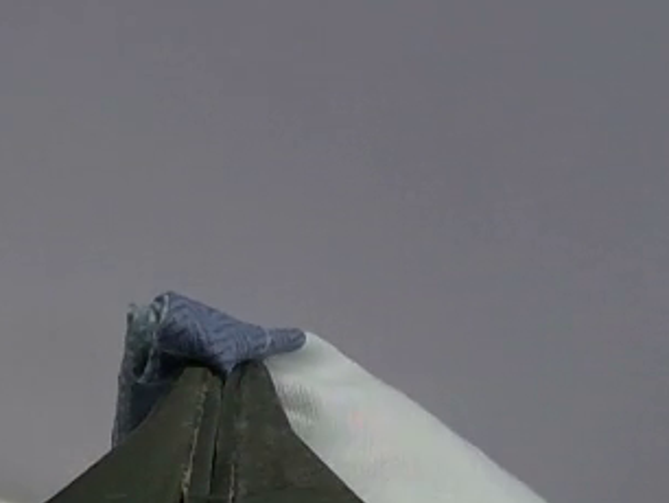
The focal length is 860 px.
Input: How far is point (466,86) to point (615,71) (cm)?
Output: 10
Input: Estimate the real-world distance between point (523,375) and point (377,27). Report lengths in cm.
Output: 33
Input: Find the distance between point (479,377) and point (103,256). Report lengths in cm.
Output: 33
